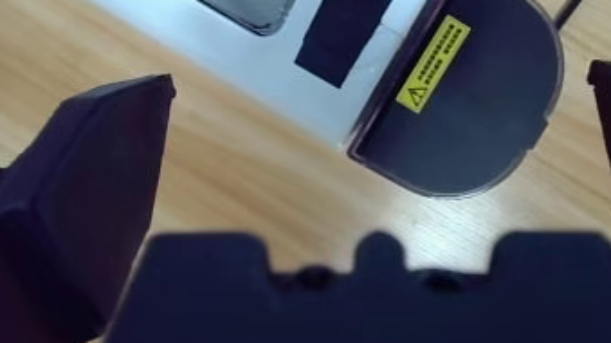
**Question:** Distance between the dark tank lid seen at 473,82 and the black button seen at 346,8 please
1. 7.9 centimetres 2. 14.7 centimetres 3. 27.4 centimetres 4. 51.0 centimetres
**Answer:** 1

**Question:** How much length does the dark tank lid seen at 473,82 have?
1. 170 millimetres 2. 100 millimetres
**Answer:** 2

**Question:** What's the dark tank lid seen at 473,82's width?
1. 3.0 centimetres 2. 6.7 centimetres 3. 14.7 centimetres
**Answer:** 2

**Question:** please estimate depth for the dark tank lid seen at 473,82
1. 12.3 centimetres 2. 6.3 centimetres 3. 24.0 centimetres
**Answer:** 3

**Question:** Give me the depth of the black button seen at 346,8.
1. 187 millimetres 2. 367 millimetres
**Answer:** 1

